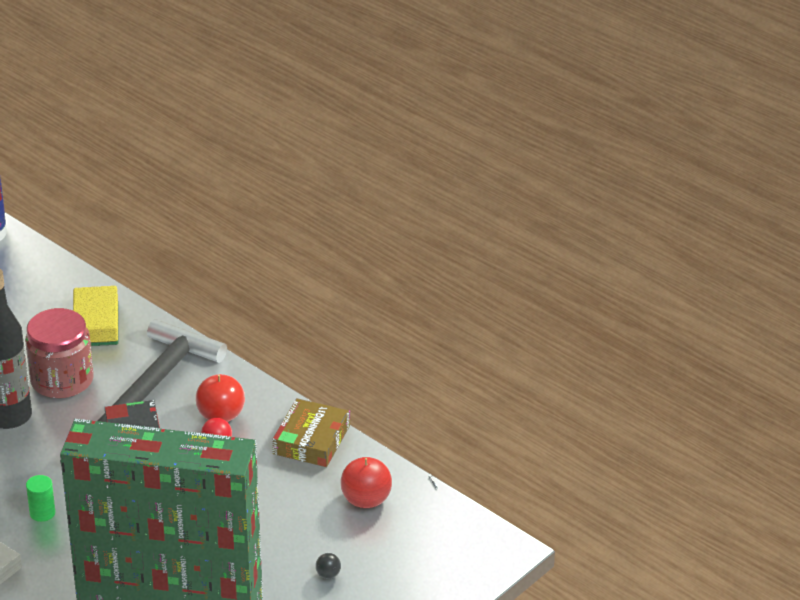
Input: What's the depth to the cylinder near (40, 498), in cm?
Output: 290
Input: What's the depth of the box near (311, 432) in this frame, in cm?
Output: 302
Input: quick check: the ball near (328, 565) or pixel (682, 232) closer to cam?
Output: ball near (328, 565)
